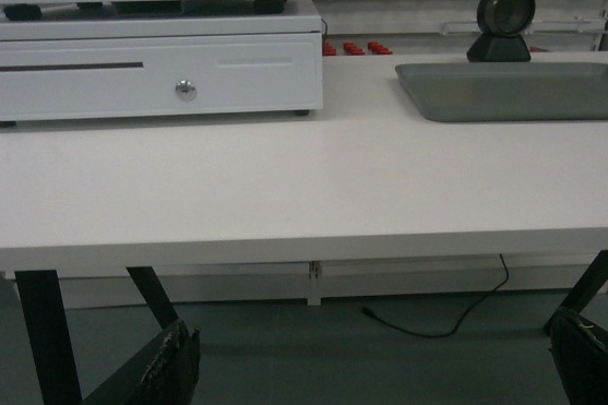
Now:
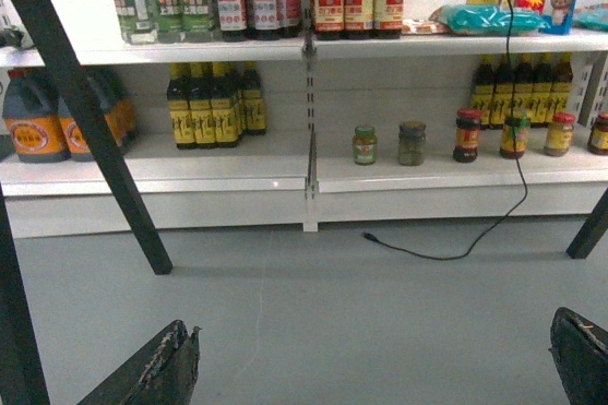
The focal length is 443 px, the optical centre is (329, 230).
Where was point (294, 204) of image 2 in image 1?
[299, 281]
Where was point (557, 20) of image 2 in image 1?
hidden
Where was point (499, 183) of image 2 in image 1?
[483, 266]
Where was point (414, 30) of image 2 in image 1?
hidden
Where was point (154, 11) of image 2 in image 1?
hidden
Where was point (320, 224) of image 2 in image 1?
[323, 299]
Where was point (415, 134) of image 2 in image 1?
hidden
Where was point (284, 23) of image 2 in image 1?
hidden
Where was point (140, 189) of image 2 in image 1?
[160, 270]
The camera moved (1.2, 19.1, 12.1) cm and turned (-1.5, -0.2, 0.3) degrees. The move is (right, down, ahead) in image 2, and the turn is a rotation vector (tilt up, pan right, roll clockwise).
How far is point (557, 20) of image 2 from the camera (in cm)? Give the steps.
In image 1: hidden, so can't triangulate
Depth by eye: about 104.4 cm
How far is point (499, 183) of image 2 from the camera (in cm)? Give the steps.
In image 1: (483, 266)
Lens distortion: small
Corrected for the turn = (483, 266) rotated by (1.5, 0.2, -0.3) degrees = (485, 254)
Shift in y = 254 - 183 = 71 px
Pixels from centre = 254 - 230 = 24 px
Depth = (focal length * move down - pixels from centre * move ahead) / shift = (443 * 19.1 - 24 * 12.1) / 71 = (8461.3 - 290.4) / 71 = 8170.9 / 71 = 115.1 cm
